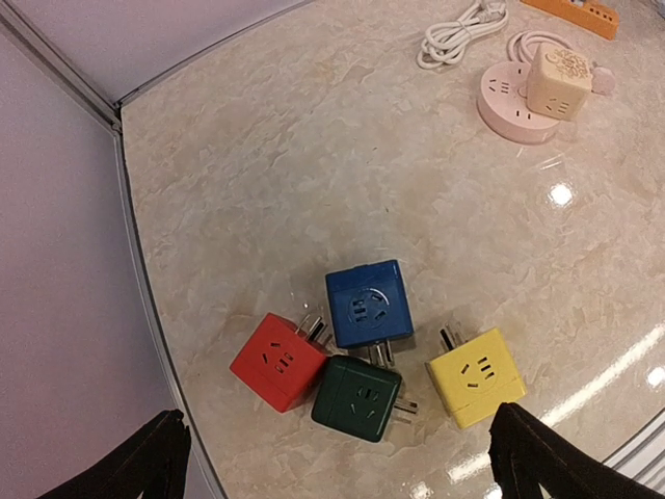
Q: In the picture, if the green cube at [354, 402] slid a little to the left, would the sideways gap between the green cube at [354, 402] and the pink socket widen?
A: yes
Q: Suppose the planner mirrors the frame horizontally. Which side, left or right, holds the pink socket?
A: left
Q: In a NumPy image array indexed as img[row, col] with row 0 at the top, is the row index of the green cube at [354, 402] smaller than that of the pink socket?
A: no
